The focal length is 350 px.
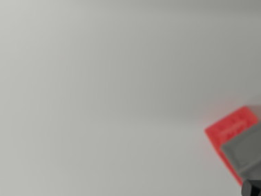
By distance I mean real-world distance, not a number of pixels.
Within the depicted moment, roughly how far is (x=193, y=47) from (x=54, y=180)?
23.5 cm

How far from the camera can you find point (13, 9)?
364mm

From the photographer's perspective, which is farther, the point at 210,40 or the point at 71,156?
the point at 71,156

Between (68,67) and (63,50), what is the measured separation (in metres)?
0.019

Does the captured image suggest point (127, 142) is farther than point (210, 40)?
Yes

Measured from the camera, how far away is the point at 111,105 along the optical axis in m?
0.406

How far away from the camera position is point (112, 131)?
418mm

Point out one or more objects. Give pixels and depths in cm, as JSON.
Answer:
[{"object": "white table", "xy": [55, 66], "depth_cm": 38.8}]

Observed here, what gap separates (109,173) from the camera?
439mm

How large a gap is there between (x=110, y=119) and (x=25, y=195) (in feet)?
0.503

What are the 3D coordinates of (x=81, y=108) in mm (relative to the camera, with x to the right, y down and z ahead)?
(-58, 12, 406)

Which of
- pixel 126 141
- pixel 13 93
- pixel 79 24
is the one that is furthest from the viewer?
pixel 126 141

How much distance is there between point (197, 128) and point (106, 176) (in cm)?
12.7

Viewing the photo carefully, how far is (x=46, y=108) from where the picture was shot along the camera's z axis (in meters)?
0.405

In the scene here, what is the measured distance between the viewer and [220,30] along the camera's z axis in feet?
1.251

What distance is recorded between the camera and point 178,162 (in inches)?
17.18

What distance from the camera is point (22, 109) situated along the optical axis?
1.326 ft

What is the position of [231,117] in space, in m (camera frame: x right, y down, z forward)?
(0.115, 0.022, 0.409)
